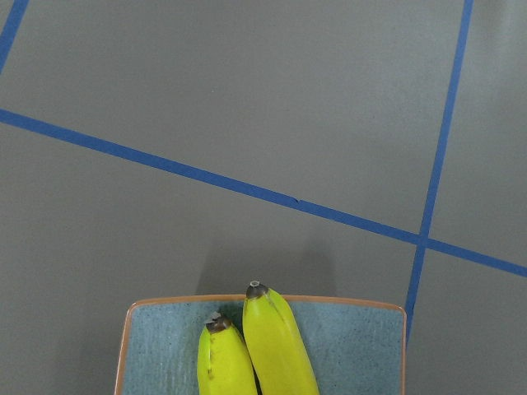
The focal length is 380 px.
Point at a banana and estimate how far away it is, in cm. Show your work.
Location: (272, 333)
Endpoints: (249, 349), (299, 333)
Apparent size = √((299 - 249)² + (349 - 333)²) = 52 px
Actual size ≈ 3.6 cm
Depth = focal length · actual size / apparent size = 380 · 3.6 / 52 = 26.3 cm
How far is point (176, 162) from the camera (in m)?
0.331
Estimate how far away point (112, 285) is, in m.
0.312
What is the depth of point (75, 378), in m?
0.300
